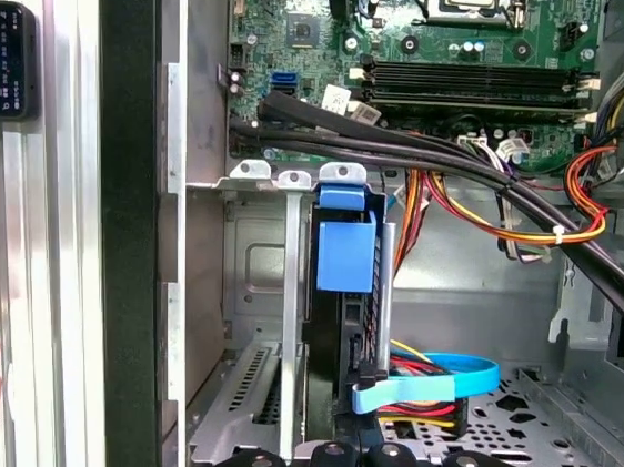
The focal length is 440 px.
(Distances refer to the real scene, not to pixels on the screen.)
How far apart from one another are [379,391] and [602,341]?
0.586 feet

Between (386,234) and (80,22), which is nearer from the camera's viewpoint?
(386,234)

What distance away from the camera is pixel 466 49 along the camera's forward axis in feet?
0.931

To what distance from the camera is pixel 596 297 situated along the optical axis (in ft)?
0.839

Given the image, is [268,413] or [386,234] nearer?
[386,234]

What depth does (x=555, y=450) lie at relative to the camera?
22.0 centimetres

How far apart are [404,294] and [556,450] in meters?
0.136

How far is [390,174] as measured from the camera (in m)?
0.306

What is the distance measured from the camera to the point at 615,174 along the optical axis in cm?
27.7

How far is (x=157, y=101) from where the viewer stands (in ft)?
0.487

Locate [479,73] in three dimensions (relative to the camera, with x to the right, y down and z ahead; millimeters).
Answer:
(109, -104, 284)

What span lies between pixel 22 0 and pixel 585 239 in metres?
0.394

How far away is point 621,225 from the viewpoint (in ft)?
0.847

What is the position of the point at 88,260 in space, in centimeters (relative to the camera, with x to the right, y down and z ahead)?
(-16.8, 2.0, 33.4)

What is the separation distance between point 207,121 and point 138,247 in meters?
0.136

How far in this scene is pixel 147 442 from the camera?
0.157 m

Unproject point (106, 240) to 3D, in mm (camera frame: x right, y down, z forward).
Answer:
(-70, 2, 151)

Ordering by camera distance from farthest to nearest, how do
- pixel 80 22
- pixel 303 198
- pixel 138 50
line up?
1. pixel 80 22
2. pixel 303 198
3. pixel 138 50

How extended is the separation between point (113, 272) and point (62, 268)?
0.220 metres

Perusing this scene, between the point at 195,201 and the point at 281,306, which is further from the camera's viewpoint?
the point at 281,306

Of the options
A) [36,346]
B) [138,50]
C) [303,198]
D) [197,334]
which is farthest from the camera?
[36,346]

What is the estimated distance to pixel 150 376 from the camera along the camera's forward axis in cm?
15.5
